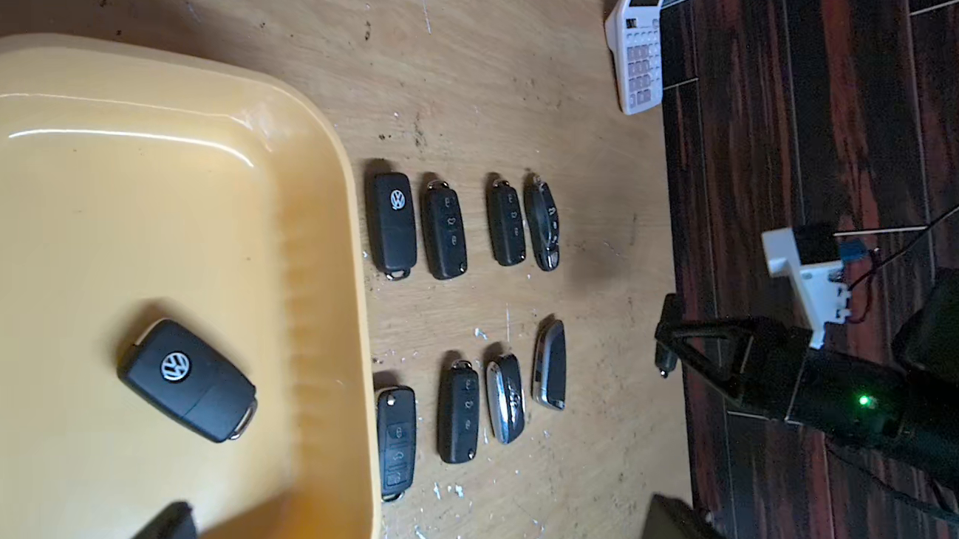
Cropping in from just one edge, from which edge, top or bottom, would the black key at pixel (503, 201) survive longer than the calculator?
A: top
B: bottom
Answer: A
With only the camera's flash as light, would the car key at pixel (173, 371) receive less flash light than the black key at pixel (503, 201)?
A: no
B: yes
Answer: A
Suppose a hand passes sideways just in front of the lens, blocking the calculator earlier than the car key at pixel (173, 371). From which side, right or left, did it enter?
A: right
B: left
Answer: A
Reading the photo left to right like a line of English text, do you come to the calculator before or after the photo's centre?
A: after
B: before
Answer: A
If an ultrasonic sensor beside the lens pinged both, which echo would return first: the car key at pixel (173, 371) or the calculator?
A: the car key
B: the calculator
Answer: A
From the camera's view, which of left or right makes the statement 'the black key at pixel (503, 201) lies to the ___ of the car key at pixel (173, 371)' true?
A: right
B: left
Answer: A
